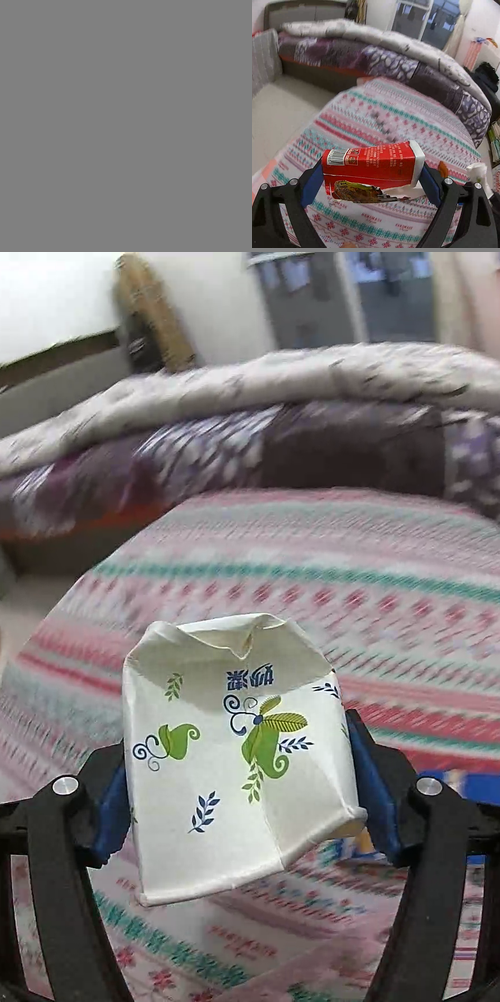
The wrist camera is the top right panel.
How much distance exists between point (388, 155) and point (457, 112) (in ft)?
1.753

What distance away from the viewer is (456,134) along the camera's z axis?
359mm

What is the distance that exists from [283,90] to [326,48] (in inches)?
19.63

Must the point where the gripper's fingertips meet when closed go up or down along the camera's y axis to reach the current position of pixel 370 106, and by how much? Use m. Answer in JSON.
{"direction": "up", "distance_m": 0.089}

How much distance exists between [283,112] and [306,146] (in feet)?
1.861

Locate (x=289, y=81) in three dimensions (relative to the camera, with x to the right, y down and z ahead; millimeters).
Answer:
(-741, -370, 760)

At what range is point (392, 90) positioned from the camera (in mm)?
430

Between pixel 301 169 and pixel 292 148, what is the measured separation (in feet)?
0.176

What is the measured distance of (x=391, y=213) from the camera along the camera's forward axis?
0.178 m

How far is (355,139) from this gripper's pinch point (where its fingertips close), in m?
0.146

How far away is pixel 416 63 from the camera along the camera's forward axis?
49.6 cm

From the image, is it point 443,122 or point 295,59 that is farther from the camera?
point 295,59

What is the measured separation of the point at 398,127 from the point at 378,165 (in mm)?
239

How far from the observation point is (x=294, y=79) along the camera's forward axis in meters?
0.792

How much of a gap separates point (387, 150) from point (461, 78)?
618 mm

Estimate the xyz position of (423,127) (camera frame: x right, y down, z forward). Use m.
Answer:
(0.144, 0.010, 0.337)

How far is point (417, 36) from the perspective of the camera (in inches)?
72.05

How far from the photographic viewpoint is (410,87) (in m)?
0.488

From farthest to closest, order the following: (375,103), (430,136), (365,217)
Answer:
1. (375,103)
2. (430,136)
3. (365,217)

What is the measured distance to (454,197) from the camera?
0.050 m

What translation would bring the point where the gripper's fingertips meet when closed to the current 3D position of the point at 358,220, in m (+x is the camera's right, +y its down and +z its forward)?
(-0.024, 0.138, 0.030)

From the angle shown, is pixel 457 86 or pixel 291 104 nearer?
pixel 457 86

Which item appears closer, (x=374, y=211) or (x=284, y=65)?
(x=374, y=211)

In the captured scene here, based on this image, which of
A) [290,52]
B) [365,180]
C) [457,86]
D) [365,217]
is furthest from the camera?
[290,52]

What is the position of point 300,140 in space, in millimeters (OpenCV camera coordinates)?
(-173, 38, 229)

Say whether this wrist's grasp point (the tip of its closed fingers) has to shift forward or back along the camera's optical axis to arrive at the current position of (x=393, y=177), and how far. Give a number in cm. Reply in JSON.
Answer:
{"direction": "back", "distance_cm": 3.8}

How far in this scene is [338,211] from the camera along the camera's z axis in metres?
0.162
